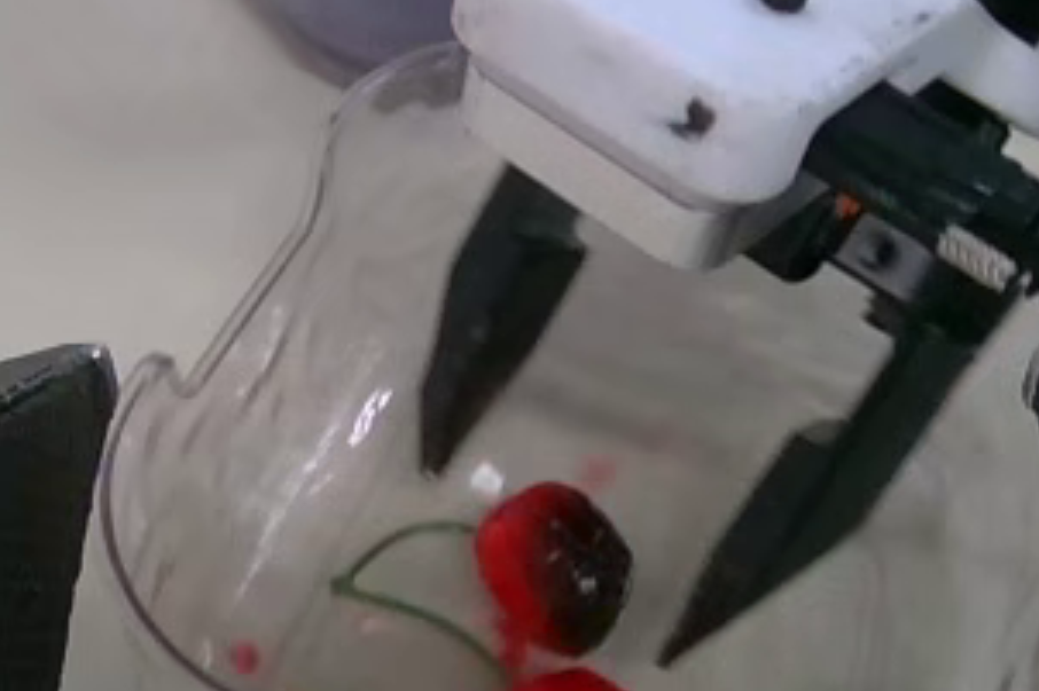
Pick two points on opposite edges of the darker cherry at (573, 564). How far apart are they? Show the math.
True size ≈ 2.7 cm
Opposite edges: (486, 592), (627, 547)
Apparent size = √((627 - 486)² + (592 - 547)²) = 148 px
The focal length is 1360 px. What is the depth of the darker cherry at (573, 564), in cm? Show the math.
Depth = focal length · true size / apparent size = 1360 · 2.7 / 148 = 24.8 cm
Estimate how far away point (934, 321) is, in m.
0.186
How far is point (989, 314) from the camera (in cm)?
18.2
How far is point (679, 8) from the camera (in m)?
0.146
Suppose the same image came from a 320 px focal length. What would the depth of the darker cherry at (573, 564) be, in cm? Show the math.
Depth = focal length · true size / apparent size = 320 · 2.7 / 148 = 5.8 cm
